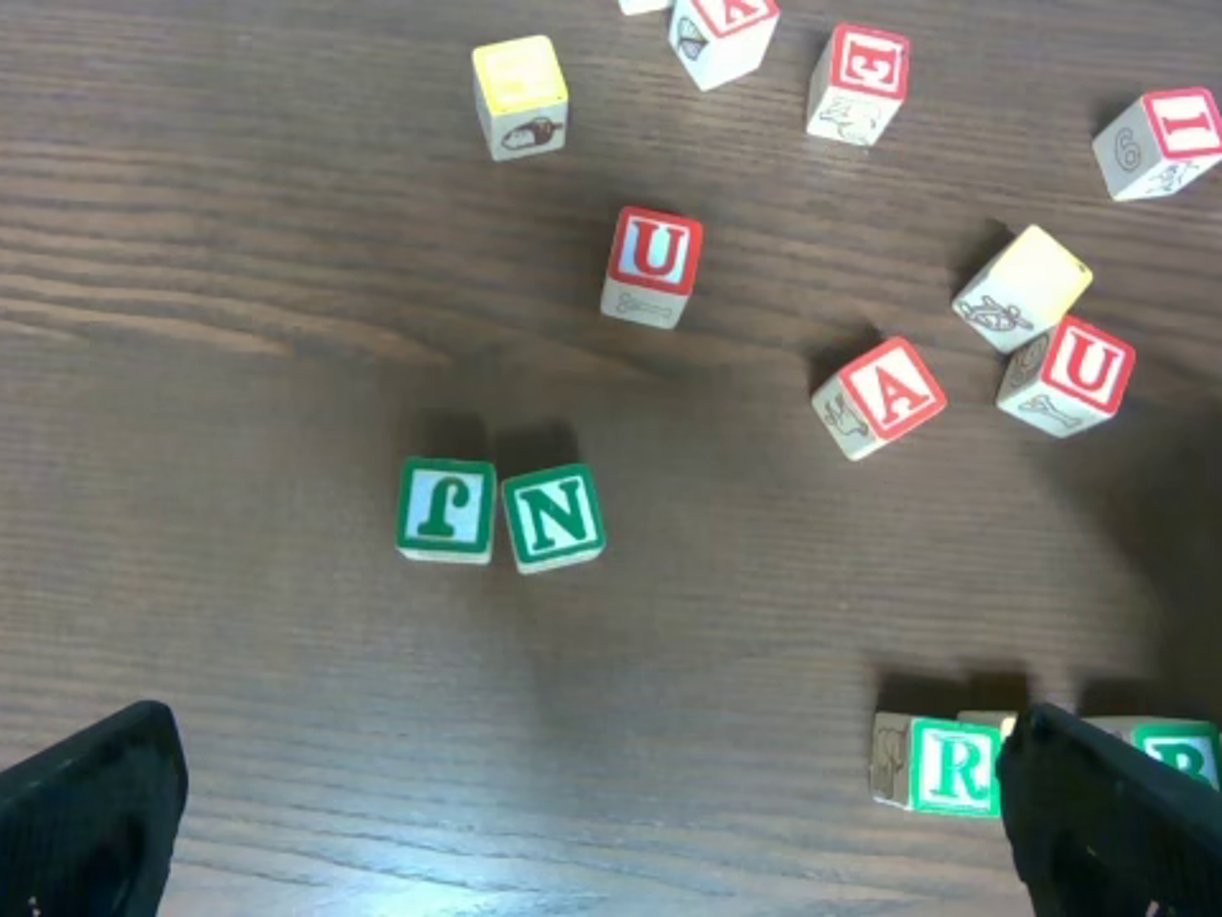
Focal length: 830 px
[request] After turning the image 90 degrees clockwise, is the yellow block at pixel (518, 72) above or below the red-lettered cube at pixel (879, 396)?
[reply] above
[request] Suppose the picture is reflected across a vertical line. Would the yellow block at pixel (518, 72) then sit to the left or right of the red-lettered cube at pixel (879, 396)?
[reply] right
